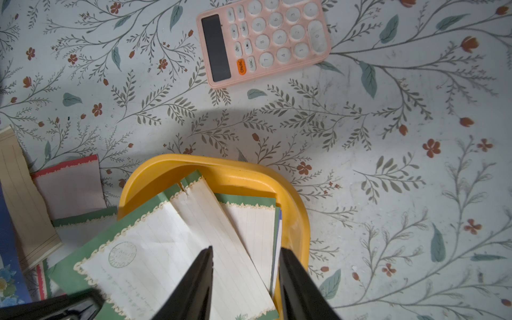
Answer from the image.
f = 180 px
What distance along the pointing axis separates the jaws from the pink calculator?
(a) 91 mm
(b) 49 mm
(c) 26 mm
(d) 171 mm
d
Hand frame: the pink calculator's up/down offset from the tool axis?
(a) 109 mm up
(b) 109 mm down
a
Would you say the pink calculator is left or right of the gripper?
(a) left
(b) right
b
